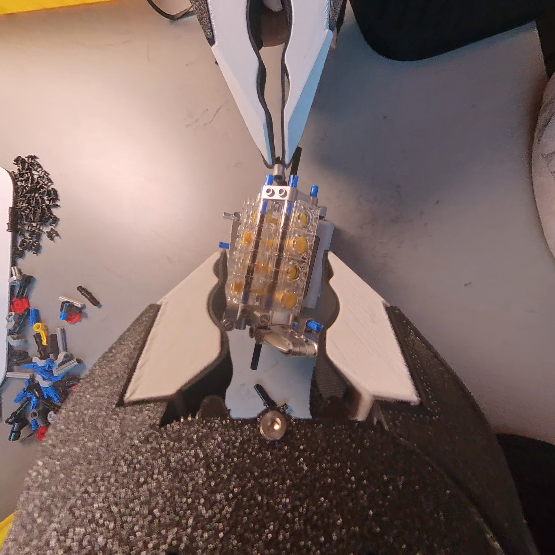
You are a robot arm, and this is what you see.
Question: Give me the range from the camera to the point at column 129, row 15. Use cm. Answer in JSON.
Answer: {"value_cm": 24.0}

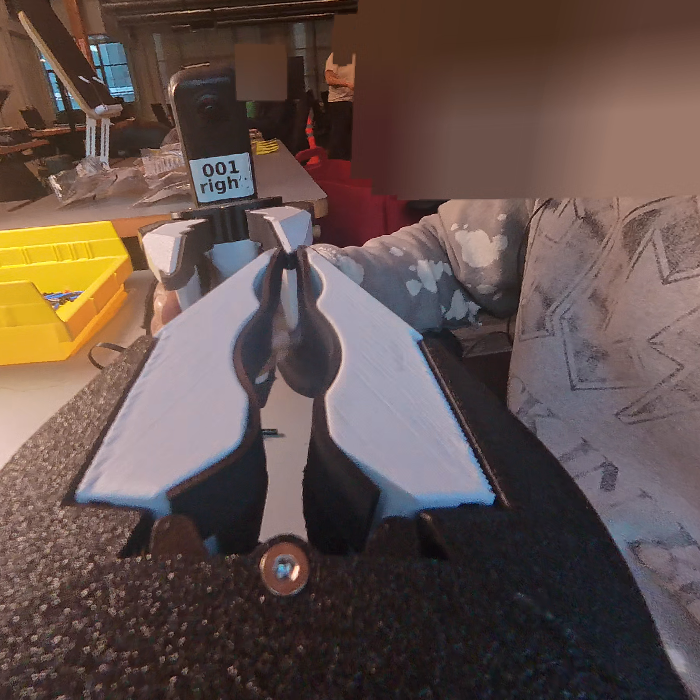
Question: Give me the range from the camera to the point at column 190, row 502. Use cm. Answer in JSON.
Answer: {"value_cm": 6.5}

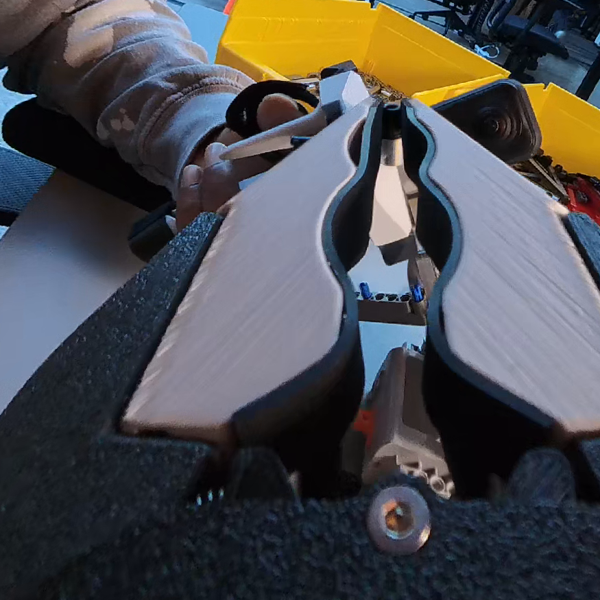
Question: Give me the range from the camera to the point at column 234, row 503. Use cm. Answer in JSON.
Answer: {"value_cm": 6.5}

